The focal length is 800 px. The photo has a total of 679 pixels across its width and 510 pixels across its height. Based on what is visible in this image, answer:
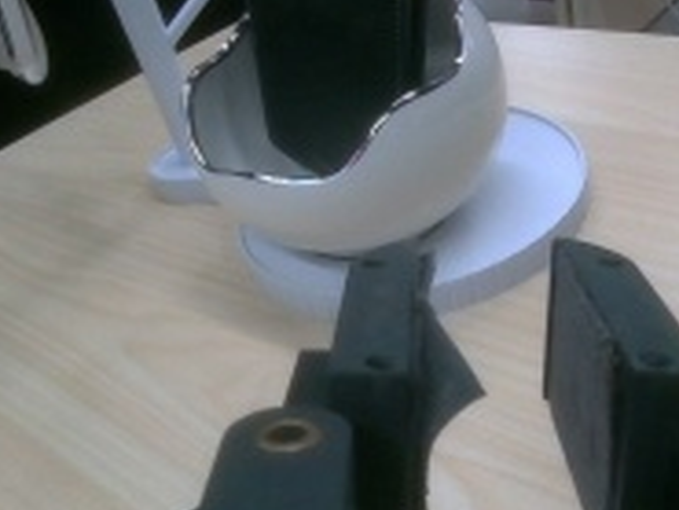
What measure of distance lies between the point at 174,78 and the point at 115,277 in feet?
0.361

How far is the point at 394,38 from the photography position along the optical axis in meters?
0.284

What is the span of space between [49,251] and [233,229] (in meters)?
0.105

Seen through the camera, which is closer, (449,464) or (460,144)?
(449,464)

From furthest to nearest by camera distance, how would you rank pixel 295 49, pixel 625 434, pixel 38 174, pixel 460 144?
pixel 38 174
pixel 295 49
pixel 460 144
pixel 625 434

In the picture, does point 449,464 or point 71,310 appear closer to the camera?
point 449,464

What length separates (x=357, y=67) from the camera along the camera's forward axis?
306mm

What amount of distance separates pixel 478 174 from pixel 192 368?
141mm

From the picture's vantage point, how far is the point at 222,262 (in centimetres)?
39.6

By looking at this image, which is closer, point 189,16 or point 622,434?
point 622,434

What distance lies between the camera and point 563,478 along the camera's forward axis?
243 millimetres

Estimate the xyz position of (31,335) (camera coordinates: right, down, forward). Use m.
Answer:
(-0.142, 0.038, 0.386)

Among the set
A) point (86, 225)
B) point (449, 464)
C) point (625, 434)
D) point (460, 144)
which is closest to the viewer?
point (625, 434)

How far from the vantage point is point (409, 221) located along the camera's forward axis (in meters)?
0.310

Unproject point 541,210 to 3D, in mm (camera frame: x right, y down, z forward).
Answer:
(87, -19, 335)

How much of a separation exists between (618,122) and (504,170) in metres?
0.085

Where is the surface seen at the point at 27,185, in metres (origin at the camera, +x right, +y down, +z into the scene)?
(-0.195, -0.044, 0.524)

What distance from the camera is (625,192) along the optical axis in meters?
0.357

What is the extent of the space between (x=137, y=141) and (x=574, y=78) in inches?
11.19

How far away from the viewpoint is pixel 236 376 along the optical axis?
1.063ft

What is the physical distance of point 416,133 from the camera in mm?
283

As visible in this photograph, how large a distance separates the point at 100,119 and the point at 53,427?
30.9 centimetres

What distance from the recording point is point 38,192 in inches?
20.07
